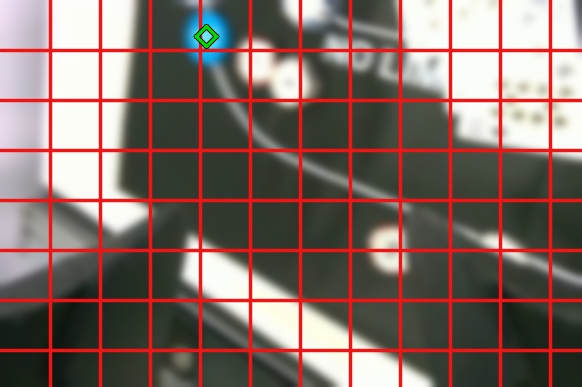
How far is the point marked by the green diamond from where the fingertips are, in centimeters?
Estimated at 35.9cm.
